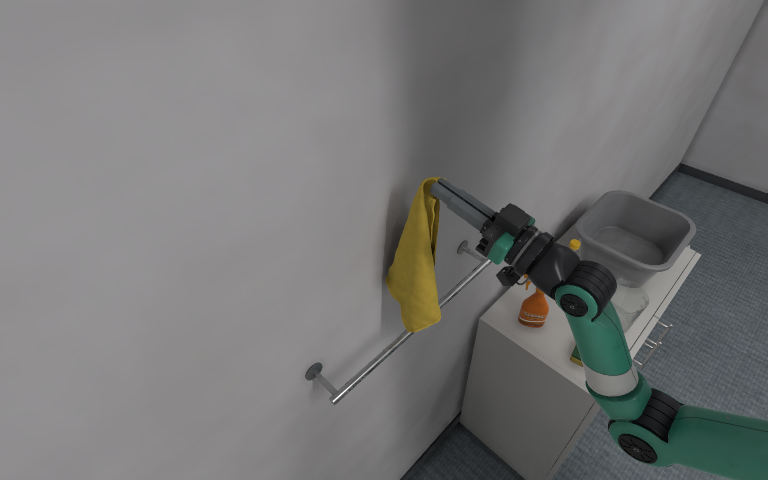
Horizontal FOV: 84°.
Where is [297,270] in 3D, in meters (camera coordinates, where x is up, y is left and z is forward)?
(-0.047, 0.133, 0.660)

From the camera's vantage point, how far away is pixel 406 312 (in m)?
0.84

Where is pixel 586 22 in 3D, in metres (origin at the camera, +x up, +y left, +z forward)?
(0.490, -0.457, 0.966)

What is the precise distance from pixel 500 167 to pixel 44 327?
0.88 m

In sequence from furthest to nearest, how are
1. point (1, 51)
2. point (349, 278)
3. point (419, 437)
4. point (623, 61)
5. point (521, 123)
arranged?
point (419, 437)
point (623, 61)
point (521, 123)
point (349, 278)
point (1, 51)

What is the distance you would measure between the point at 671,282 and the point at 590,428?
0.82m

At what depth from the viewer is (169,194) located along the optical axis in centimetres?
45.3

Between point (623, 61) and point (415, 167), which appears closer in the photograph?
point (415, 167)

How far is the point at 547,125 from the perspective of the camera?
1.09 m

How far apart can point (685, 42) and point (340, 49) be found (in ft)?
5.79

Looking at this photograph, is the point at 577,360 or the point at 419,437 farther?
the point at 419,437

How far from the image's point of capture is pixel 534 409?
1.46m

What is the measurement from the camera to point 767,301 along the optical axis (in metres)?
2.39

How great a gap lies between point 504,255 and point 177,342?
0.45m

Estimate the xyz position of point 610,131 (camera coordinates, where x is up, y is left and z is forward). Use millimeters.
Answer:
(384, -802, 1517)

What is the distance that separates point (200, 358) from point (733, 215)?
11.527 ft

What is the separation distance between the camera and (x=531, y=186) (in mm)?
1215

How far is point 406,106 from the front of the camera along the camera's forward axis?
65.9 centimetres

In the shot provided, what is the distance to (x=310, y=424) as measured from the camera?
0.94 m

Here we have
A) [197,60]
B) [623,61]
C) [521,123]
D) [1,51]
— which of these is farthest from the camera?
[623,61]

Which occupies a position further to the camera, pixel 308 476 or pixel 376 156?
pixel 308 476

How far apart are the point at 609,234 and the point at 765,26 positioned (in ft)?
6.72

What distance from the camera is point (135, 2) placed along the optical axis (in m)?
0.35
